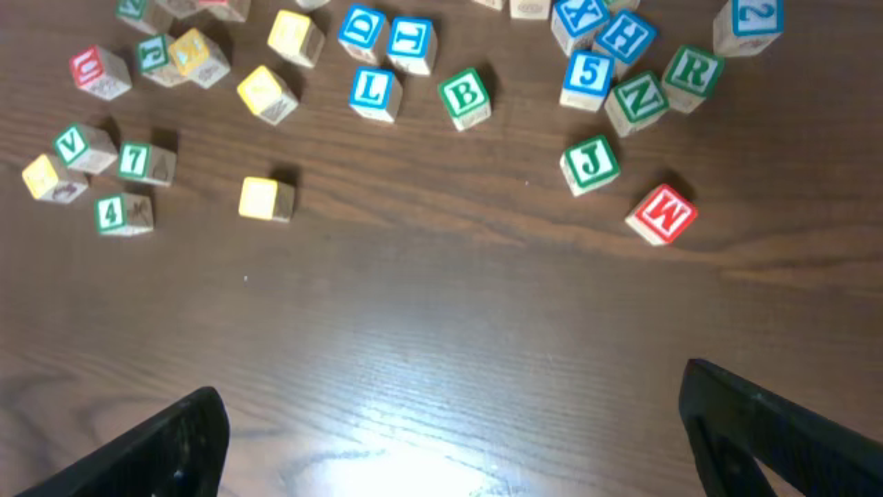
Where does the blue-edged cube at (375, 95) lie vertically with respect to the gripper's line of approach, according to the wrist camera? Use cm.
That's 3.4 centimetres up, gripper frame.
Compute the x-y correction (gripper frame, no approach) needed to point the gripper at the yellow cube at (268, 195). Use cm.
The gripper should go 13.5 centimetres to the left and 3.9 centimetres down.
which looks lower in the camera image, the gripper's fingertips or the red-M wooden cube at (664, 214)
The gripper's fingertips are lower in the camera image.
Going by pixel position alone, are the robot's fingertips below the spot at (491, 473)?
No.
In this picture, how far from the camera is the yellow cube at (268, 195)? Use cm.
That's 35.3 centimetres.
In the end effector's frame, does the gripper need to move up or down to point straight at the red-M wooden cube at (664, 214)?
It's down in the gripper's frame.
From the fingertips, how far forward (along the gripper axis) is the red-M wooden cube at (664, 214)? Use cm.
21.0 centimetres ahead.
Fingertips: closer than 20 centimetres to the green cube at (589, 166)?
no
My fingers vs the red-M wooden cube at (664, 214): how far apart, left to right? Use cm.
15.1 centimetres to the right or so.
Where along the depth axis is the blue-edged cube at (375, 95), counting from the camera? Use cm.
Estimated at 34.0 centimetres.
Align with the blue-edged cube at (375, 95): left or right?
Left, that's it.
